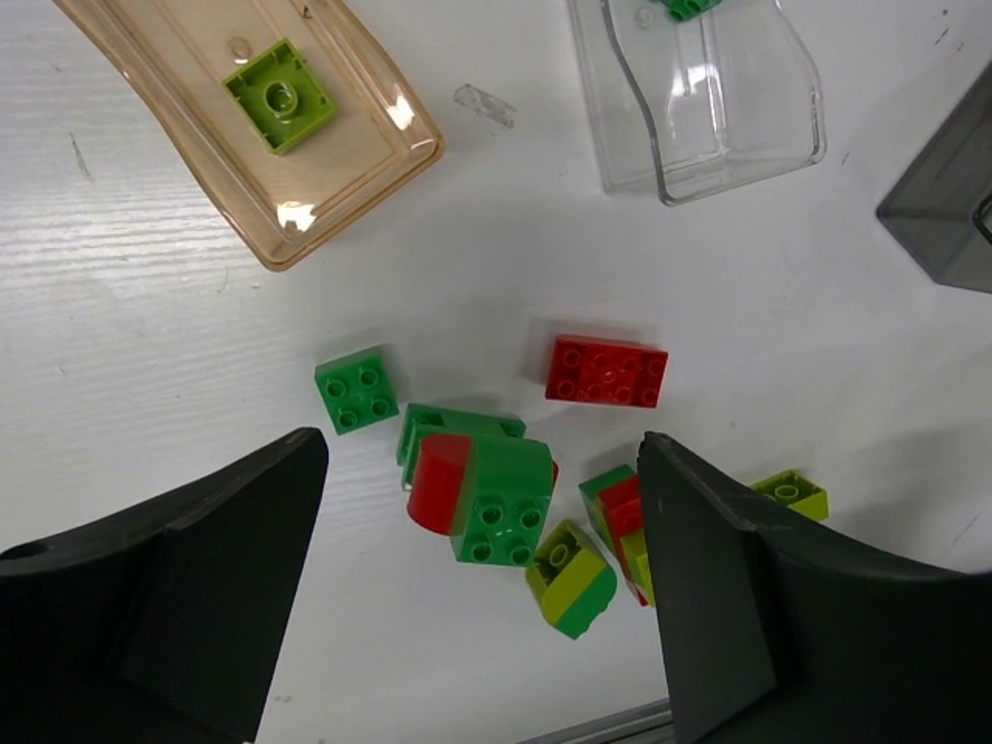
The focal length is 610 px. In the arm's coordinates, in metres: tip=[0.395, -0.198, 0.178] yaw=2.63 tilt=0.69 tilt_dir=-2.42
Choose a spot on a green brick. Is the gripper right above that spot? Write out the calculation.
Green brick: pixel (507, 484)
Spot straight below the gripper: (401, 334)
Error right in the picture ≈ 0.030 m
Error up in the picture ≈ -0.043 m
Picture right, in the arm's axes = (cos(yaw), sin(yaw)) = (cos(2.63), sin(2.63)) = (-0.872, 0.490)
Picture up, in the arm's axes = (-sin(yaw), cos(yaw)) = (-0.490, -0.872)
Move = error right * picture right + error up * picture up = 0.030 * (-0.872, 0.490) + (-0.043) * (-0.490, -0.872) = (-0.005, 0.052) m
New position = tip + move = (0.395, -0.198) + (-0.005, 0.052) = (0.390, -0.146) m
Distance to move = sqrt((-0.005)^2 + 0.052^2) = 0.052 m
Lined up (within 0.02 m)? 0.052 >= 0.02, so no
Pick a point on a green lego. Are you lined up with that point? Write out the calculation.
Green lego: pixel (276, 92)
Spot straight below the gripper: (401, 334)
Error right in the picture ≈ -0.049 m
Error up in the picture ≈ 0.106 m
Picture right, in the arm's axes = (cos(yaw), sin(yaw)) = (cos(2.63), sin(2.63)) = (-0.872, 0.490)
Picture up, in the arm's axes = (-sin(yaw), cos(yaw)) = (-0.490, -0.872)
Move = error right * picture right + error up * picture up = -0.049 * (-0.872, 0.490) + 0.106 * (-0.490, -0.872) = (-0.009, -0.116) m
New position = tip + move = (0.395, -0.198) + (-0.009, -0.116) = (0.386, -0.314) m
Distance to move = sqrt((-0.009)^2 + (-0.116)^2) = 0.116 m
Lined up (within 0.02 m)? 0.116 >= 0.02, so no
